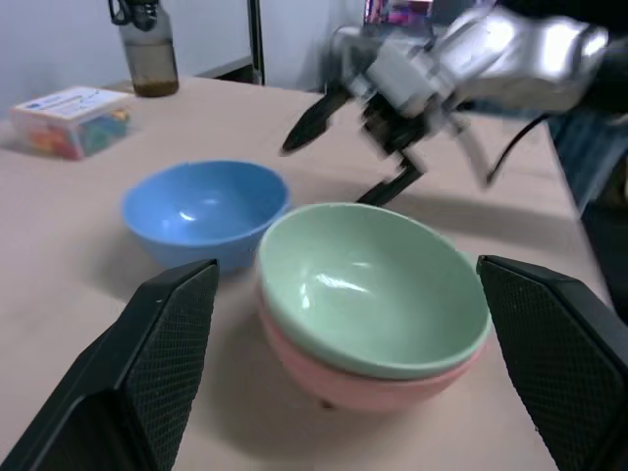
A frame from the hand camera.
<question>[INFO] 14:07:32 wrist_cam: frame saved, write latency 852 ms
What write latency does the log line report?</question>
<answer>852 ms</answer>
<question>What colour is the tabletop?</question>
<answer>beige</answer>
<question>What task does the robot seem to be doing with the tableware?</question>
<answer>stacking or nesting bowls</answer>
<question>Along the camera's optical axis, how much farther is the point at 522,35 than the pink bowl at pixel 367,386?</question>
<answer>11.6 cm</answer>
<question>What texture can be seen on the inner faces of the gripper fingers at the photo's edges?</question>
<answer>They have a fine, grid-like texture.</answer>
